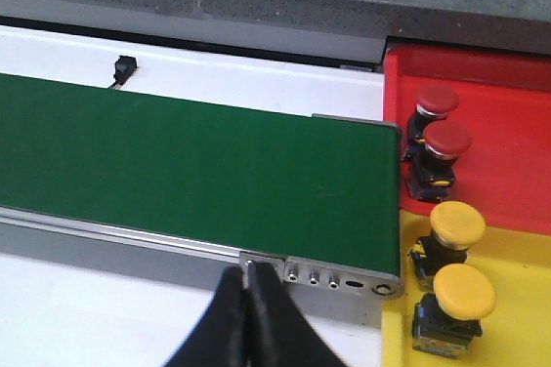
[request] please estimate depth for the long green conveyor belt at (275, 183)
(Unit: cm)
[reply] 37.9
[request] please estimate depth for the red tray at (507, 173)
(Unit: cm)
[reply] 46.8
[request] please estimate depth for the yellow button at (464, 290)
(Unit: cm)
[reply] 30.3
[request] How wide must the gripper open to fit around the yellow button at (464, 290)? (Unit: cm)
[reply] 3.6
